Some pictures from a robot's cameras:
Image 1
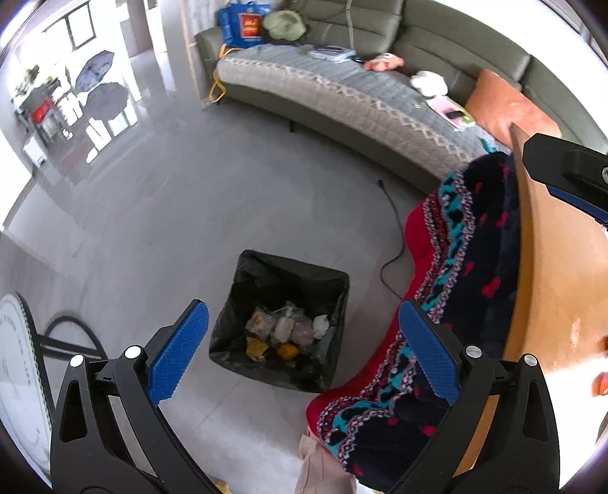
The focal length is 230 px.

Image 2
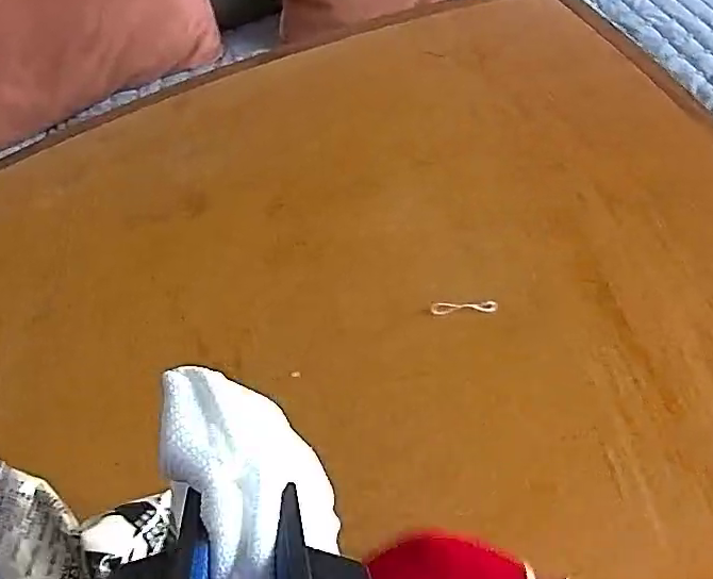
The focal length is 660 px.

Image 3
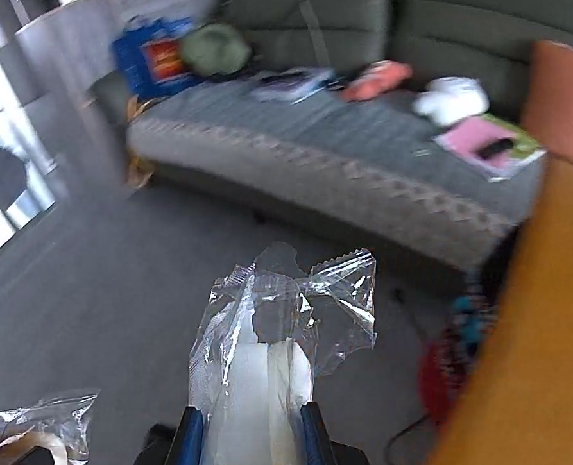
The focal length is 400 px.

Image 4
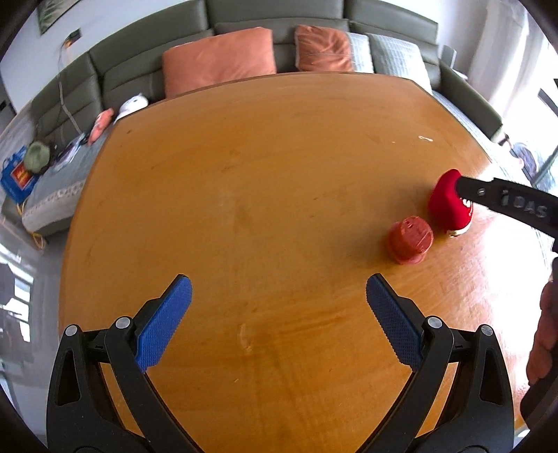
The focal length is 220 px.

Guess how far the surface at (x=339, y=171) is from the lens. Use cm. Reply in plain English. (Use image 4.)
The camera is 24.0 centimeters from the surface at (x=339, y=171).
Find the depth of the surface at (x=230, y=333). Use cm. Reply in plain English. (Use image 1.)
Depth: 57.7 centimeters.
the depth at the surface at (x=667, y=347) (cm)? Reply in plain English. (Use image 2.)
Roughly 24.6 centimeters from the viewpoint.
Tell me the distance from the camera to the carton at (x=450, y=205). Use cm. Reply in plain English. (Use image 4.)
Approximately 17.2 centimeters.
